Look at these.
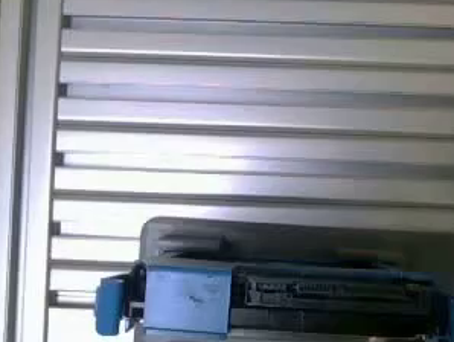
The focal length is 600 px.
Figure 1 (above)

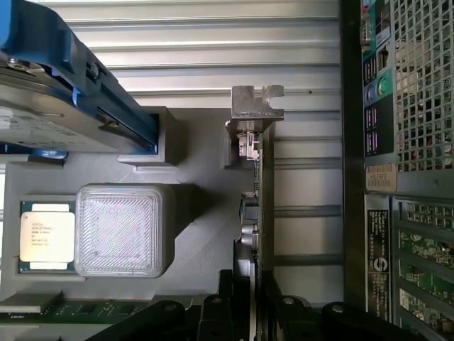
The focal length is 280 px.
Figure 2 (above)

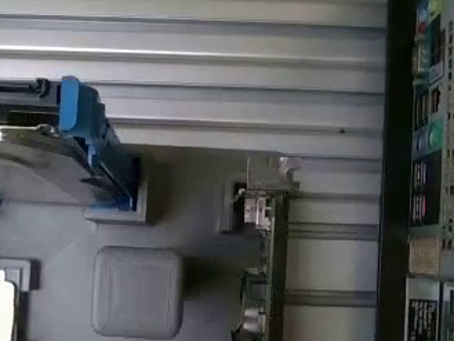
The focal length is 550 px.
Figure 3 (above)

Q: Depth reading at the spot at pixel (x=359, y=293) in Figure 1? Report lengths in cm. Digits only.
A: 18.6
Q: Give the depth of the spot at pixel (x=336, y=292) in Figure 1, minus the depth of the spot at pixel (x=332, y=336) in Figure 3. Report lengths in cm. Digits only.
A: -12.8
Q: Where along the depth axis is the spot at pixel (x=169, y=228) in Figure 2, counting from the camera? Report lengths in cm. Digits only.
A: 8.9
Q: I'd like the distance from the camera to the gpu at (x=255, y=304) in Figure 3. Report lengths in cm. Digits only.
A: 24.0
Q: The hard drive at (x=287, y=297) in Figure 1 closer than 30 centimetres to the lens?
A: Yep
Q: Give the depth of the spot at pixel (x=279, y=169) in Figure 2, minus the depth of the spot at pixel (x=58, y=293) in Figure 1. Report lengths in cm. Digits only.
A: -12.1
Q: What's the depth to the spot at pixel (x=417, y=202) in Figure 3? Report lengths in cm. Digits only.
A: 29.9
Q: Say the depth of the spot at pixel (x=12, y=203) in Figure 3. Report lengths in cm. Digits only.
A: 31.1
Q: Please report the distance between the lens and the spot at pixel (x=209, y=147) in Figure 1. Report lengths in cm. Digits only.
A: 35.0
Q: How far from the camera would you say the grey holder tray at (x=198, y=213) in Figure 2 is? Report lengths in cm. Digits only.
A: 22.4
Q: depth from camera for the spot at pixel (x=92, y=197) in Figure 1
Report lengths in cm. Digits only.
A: 35.5
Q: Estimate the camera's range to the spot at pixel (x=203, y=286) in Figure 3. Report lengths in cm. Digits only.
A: 30.9
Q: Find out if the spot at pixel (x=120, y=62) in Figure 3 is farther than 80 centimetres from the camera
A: Nope
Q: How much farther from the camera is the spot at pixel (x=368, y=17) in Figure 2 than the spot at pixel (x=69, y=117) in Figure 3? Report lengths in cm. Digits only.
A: 4.3
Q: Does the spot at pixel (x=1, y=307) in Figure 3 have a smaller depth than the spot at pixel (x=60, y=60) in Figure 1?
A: Yep
